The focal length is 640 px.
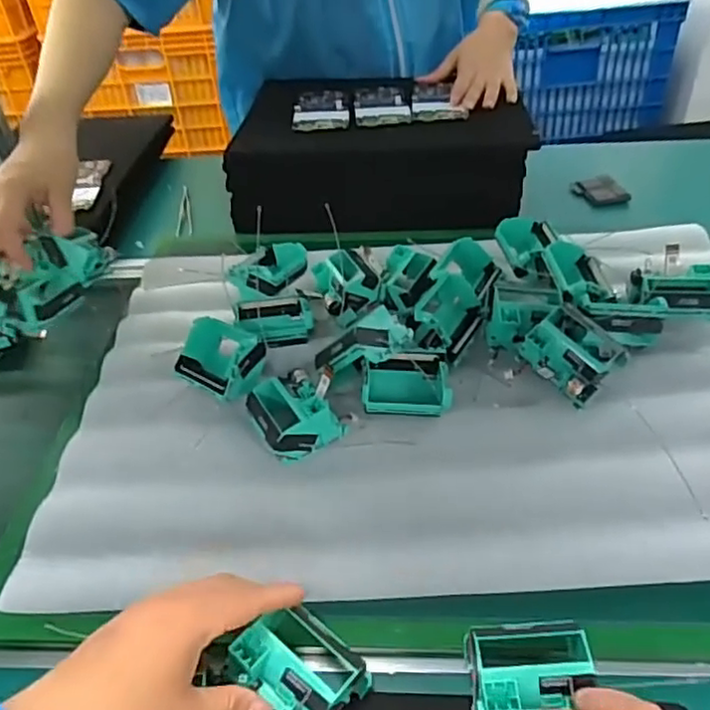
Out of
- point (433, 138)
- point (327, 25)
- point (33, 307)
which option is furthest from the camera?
point (327, 25)

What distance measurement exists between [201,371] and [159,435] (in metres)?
0.064

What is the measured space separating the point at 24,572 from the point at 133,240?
1.607 feet

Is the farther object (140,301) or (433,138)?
(433,138)

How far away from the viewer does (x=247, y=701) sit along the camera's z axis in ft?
1.088

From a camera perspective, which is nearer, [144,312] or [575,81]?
[144,312]

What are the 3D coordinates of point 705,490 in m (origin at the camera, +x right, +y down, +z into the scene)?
(0.247, 0.096, 0.449)

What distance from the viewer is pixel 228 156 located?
757mm

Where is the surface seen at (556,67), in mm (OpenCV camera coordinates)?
(451, -645, 1431)

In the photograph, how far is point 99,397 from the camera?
562mm

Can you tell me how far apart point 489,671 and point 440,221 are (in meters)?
0.542

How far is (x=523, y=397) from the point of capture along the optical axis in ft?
1.728

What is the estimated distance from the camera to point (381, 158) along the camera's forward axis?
0.757 metres

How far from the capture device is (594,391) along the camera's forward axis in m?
0.497

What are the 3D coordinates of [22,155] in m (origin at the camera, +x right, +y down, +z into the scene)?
(-0.307, -0.184, 0.589)

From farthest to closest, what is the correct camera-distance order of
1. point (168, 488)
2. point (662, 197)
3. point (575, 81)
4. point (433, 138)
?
point (575, 81), point (662, 197), point (433, 138), point (168, 488)

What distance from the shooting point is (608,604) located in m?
0.450

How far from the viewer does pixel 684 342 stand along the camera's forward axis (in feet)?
1.850

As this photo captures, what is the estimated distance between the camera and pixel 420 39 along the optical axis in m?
0.884

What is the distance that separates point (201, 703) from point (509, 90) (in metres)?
0.768

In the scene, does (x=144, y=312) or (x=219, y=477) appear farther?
(x=144, y=312)

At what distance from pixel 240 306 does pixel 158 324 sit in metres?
0.107

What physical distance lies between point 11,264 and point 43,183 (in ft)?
0.268
